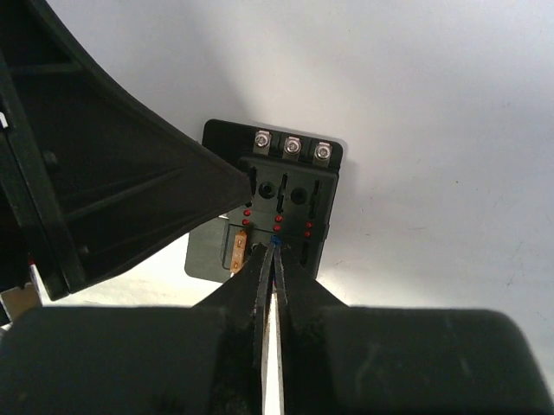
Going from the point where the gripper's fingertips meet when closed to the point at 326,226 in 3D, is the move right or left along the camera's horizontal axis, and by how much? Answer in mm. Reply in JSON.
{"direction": "right", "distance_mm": 28}

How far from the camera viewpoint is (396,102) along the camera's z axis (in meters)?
0.17

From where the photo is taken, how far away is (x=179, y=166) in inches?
4.55

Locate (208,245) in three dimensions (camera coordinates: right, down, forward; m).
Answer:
(-0.038, 0.019, 0.181)

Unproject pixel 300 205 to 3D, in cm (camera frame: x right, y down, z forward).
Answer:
(1.0, -0.2, 16.1)

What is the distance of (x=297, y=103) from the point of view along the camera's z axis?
0.558 ft

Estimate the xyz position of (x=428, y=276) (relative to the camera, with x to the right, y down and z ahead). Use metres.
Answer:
(0.080, 0.036, 0.183)

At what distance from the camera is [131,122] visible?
100mm

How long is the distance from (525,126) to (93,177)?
18.9 centimetres

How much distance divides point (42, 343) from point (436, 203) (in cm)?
17.8

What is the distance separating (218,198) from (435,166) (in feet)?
0.37

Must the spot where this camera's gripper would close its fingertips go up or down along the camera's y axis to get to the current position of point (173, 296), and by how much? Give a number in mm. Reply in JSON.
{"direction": "down", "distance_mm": 32}

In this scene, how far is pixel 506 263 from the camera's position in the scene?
179 mm

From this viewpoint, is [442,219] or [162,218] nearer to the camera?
[162,218]

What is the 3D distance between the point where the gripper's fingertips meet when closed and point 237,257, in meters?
0.02

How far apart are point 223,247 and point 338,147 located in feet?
0.25

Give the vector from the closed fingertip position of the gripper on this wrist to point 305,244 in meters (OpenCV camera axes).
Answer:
(0.018, -0.001, 0.016)

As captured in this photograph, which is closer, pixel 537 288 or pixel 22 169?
pixel 22 169

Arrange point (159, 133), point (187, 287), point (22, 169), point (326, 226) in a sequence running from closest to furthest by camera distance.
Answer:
point (22, 169) → point (159, 133) → point (326, 226) → point (187, 287)

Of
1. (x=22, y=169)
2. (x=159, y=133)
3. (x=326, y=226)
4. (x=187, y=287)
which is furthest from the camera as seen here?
(x=187, y=287)

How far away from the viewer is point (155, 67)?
0.17 meters

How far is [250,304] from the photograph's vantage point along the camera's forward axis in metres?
0.08

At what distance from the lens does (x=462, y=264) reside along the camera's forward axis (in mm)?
181

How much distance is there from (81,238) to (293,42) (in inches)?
5.13

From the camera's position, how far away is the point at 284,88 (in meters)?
0.17

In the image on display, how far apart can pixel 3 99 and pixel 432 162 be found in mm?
169

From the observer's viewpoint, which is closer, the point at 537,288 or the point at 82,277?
the point at 82,277
